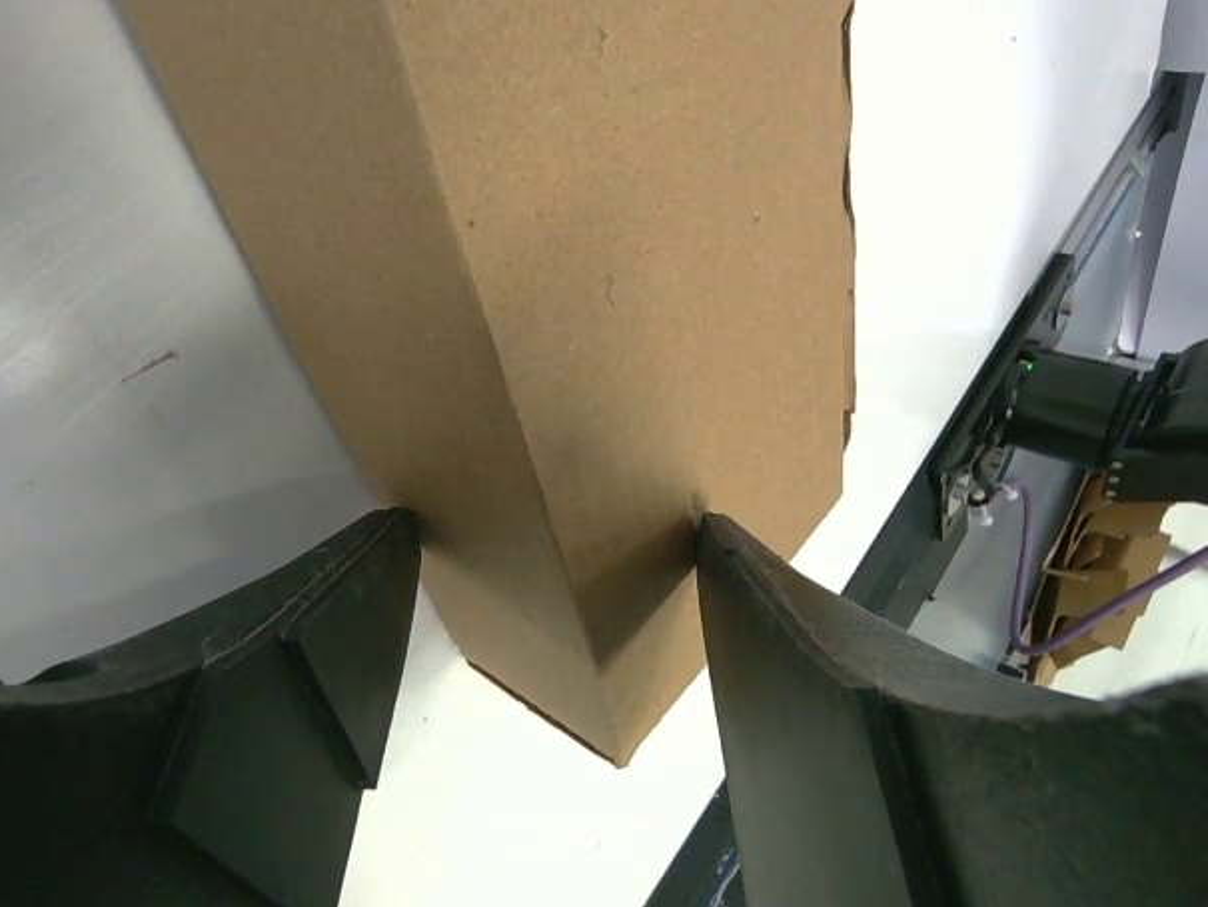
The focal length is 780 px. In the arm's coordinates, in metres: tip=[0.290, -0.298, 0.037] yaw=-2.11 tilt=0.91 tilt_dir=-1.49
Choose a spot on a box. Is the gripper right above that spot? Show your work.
Box: pixel (532, 190)
Spot straight below the gripper: (543, 518)
Error right in the image: about -0.025 m
Error up in the image: about 0.064 m
Image right, in the arm's axes = (cos(yaw), sin(yaw)) = (cos(-2.11), sin(-2.11)) = (-0.513, -0.858)
Image up, in the arm's axes = (-sin(yaw), cos(yaw)) = (0.858, -0.513)
Move = error right * image right + error up * image up = -0.025 * (-0.513, -0.858) + 0.064 * (0.858, -0.513) = (0.068, -0.011) m
Target = tip + move = (0.290, -0.298) + (0.068, -0.011) = (0.358, -0.309) m
Distance to move = sqrt(0.068^2 + (-0.011)^2) = 0.069 m
Lined up (within 0.02 m)? 0.069 >= 0.02, so no
